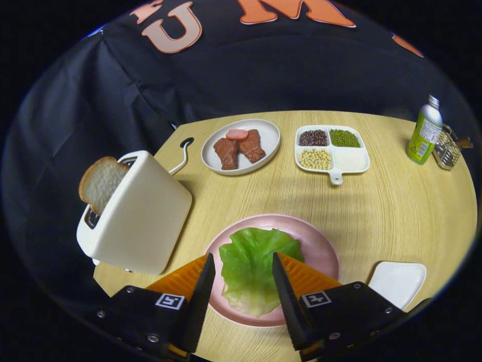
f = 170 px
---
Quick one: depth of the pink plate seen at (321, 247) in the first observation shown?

approximately 203mm

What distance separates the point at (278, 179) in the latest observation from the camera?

approximately 333mm

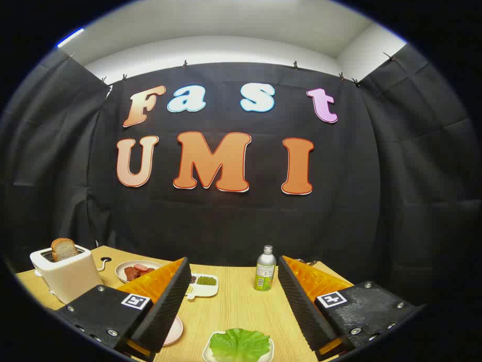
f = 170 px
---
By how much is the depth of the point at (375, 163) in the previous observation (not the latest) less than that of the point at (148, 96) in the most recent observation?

617mm

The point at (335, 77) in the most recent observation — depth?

approximately 881mm

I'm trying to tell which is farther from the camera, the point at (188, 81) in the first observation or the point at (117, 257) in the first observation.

the point at (188, 81) in the first observation

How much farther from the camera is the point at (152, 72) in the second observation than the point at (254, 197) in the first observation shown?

576mm

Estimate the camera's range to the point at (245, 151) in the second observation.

approximately 816mm

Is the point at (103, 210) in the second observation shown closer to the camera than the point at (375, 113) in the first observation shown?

no

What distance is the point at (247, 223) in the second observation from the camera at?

approximately 786mm

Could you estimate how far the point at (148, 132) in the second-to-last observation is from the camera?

approximately 830mm

